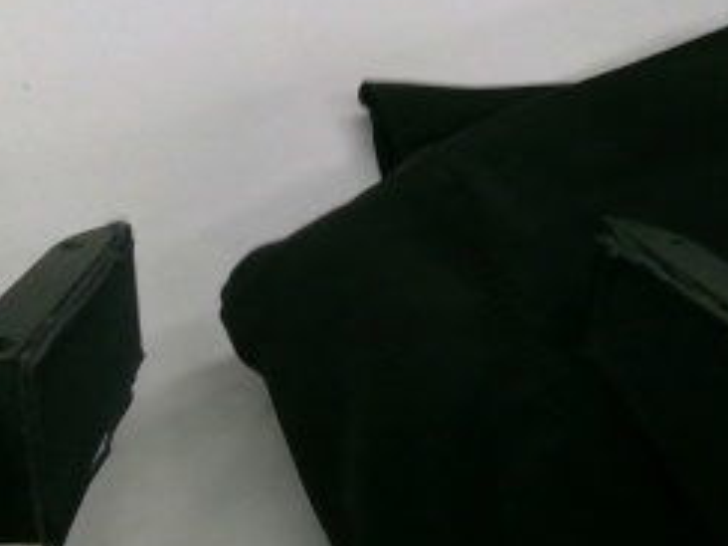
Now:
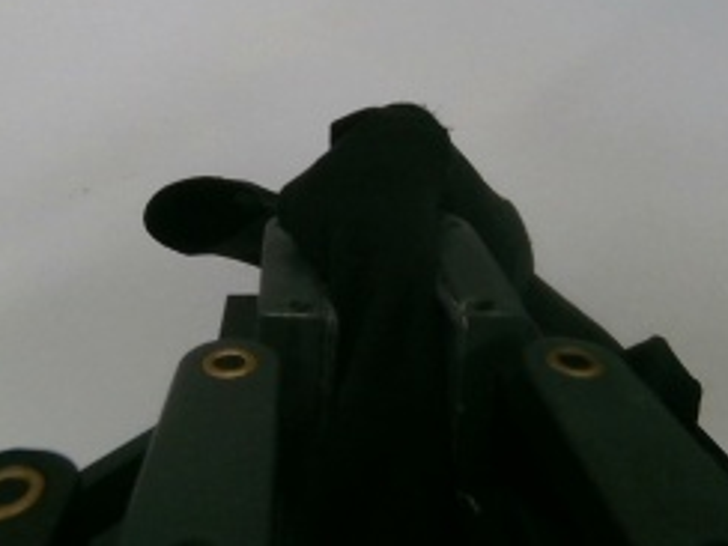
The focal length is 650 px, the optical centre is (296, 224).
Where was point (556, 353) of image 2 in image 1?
on the gripper
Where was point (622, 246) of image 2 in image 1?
out of view
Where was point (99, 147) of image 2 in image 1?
out of view
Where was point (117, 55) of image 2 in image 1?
out of view
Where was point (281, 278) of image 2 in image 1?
on the gripper
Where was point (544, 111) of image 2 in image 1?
out of view
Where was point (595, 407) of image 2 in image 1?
on the gripper
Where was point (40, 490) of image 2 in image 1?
on the gripper
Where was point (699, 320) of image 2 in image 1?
out of view
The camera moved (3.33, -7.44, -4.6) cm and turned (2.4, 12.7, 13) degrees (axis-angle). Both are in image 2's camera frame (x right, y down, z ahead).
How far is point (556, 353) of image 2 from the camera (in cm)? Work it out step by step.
Same point in image 1: it moves with the camera, so can't triangulate
Estimated depth ≈ 7.2 cm
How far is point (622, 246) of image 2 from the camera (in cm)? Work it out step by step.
Same point in image 1: out of view, so can't triangulate
Estimated depth ≈ 25.5 cm
